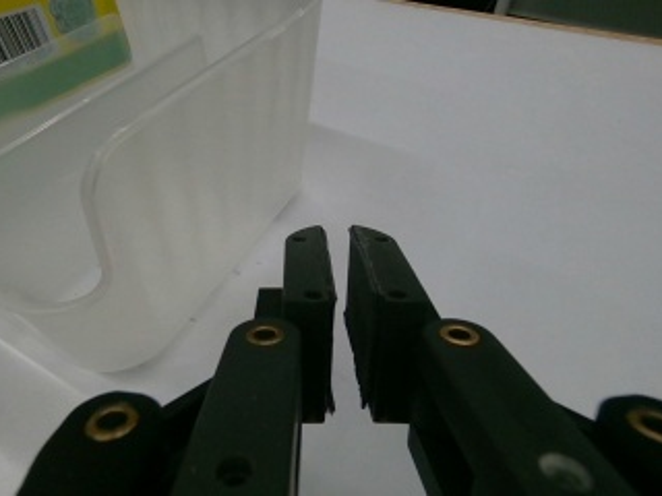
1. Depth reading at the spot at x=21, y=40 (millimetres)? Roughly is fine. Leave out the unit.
209
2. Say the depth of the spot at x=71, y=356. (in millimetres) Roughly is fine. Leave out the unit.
139
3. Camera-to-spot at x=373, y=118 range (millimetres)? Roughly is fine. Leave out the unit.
265
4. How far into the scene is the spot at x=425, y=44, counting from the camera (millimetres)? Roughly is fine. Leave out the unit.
334
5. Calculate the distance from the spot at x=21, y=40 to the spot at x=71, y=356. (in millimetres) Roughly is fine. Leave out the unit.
169
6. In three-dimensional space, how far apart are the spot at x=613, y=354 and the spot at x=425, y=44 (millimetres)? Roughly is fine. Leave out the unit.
252
